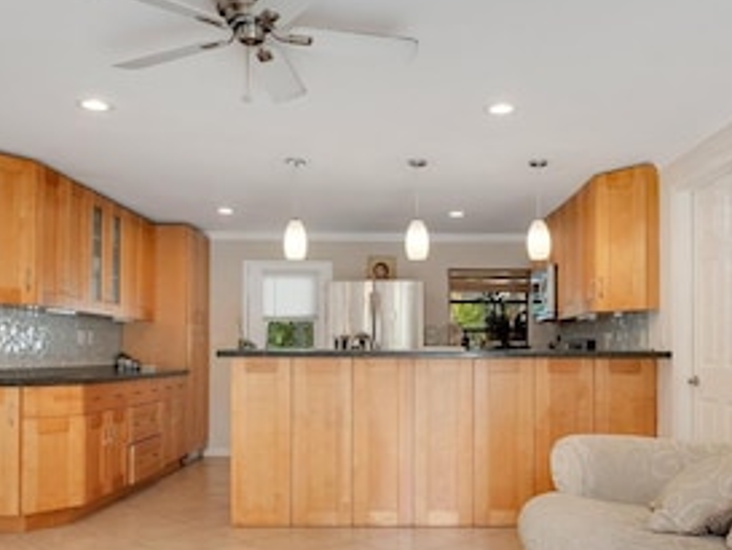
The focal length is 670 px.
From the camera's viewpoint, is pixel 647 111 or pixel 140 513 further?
pixel 140 513

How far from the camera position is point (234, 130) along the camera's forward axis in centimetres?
394

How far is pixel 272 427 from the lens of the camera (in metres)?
4.15

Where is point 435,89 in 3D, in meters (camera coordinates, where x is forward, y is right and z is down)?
(3.28, 0.35, -0.86)

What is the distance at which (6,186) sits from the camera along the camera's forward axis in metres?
4.43

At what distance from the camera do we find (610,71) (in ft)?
9.75

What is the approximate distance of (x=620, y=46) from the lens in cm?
275

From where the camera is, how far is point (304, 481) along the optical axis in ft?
13.5

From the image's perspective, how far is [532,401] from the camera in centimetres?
408

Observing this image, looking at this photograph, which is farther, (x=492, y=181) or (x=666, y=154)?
(x=492, y=181)

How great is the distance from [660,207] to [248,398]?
2.90 meters

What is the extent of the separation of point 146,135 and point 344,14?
6.20ft

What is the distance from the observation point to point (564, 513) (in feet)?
7.85

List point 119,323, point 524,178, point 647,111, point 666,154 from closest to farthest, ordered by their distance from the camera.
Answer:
point 647,111
point 666,154
point 524,178
point 119,323

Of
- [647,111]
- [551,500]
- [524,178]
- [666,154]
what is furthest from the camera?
[524,178]

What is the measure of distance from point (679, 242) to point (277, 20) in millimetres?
2845

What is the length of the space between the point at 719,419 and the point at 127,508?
392 cm

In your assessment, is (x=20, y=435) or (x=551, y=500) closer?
(x=551, y=500)

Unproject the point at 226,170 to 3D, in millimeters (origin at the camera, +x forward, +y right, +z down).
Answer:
(4826, -929, -687)

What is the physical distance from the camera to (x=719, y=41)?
2.65 m

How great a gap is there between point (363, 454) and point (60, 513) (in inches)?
78.0

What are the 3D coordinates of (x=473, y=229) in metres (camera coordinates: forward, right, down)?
(6.84, 1.13, -0.43)

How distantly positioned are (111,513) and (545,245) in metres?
3.44
